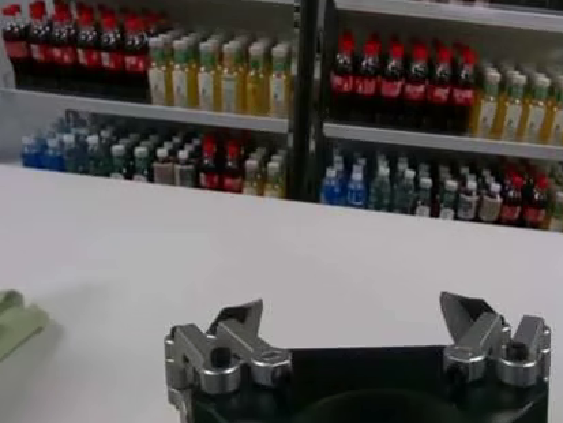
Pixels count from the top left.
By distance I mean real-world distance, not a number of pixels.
> Judging from the image, how far is the spot at (431, 130) from the spot at (134, 63)?
Roughly 91 cm in a straight line.
> how far is the spot at (334, 42) from the spot at (374, 130) in real life
roughly 27 cm
> If I'm looking through this camera, how far away is the spot at (374, 130)?
Its depth is about 132 cm.
